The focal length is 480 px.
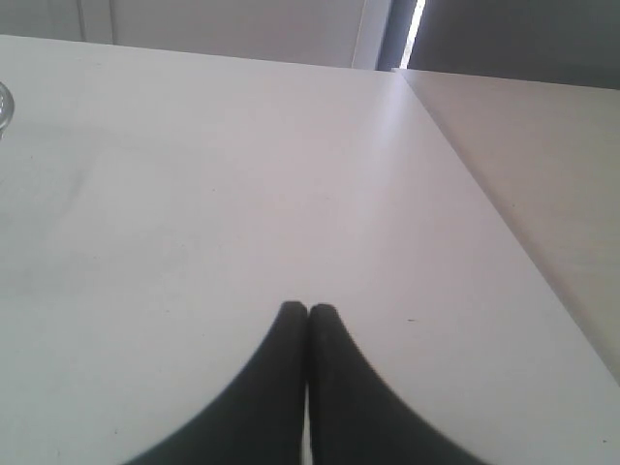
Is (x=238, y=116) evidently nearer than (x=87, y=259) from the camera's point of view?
No

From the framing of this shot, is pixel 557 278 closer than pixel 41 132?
Yes

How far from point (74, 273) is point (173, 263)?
67 mm

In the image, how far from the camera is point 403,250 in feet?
1.295

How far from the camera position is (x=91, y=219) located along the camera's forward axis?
1.256 ft

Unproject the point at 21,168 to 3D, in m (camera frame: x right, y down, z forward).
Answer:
(-0.253, -0.038, 0.425)

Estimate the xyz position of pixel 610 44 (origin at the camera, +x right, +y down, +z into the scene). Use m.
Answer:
(0.623, -0.345, 0.993)

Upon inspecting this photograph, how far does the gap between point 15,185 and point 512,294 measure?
41.4 centimetres

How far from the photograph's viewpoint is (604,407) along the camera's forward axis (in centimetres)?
29.5

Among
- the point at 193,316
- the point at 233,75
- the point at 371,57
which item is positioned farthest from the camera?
the point at 371,57

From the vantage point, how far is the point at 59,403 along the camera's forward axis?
0.262 meters

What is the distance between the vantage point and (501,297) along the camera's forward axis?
36.3cm

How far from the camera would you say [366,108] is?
613 mm

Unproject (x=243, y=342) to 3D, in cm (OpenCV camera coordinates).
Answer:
(-4.2, 8.4, 30.5)

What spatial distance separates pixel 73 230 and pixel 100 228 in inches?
0.75

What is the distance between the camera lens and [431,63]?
3.244 ft

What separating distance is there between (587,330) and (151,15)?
891 millimetres

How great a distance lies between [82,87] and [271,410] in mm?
584

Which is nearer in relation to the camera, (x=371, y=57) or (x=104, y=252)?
(x=104, y=252)

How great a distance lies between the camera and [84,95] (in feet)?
1.799

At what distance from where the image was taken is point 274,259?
0.369m

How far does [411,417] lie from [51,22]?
1.057 m

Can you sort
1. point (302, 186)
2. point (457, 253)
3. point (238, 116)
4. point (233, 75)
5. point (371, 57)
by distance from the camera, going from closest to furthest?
point (457, 253) < point (302, 186) < point (238, 116) < point (233, 75) < point (371, 57)
